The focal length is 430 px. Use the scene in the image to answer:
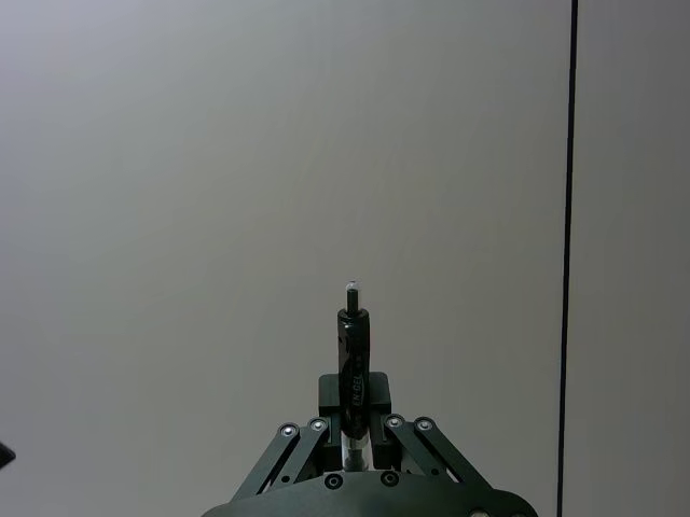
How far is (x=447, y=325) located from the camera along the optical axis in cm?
35.7

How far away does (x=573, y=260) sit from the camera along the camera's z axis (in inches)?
12.74

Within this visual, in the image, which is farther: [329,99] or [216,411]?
[216,411]

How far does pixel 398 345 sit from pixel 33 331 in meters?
0.400

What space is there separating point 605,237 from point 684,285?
6.5 centimetres

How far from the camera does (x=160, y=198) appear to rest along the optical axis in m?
0.394

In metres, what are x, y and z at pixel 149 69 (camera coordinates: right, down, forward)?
(-0.169, -0.167, 0.370)

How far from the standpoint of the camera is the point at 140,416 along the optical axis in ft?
1.483

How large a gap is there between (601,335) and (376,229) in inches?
7.67

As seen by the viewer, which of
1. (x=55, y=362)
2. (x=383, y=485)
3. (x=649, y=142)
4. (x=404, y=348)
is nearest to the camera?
(x=383, y=485)

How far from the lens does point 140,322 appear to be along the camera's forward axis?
0.427 meters

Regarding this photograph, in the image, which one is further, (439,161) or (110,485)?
(110,485)

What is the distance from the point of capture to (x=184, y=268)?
1.322 feet

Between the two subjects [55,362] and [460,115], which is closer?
[460,115]

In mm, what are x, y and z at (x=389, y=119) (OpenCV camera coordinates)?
(37, -110, 334)

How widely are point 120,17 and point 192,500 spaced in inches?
19.02

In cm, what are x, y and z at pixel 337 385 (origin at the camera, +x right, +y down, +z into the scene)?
(-0.1, 4.3, 14.5)

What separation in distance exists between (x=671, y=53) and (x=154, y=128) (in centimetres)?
40.2

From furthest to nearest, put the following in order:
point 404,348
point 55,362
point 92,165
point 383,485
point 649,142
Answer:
point 55,362 → point 92,165 → point 404,348 → point 649,142 → point 383,485

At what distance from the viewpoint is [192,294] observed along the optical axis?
0.407m

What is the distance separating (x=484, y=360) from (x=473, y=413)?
0.050 meters

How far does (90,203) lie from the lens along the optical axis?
1.355 ft

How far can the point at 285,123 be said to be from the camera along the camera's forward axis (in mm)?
353
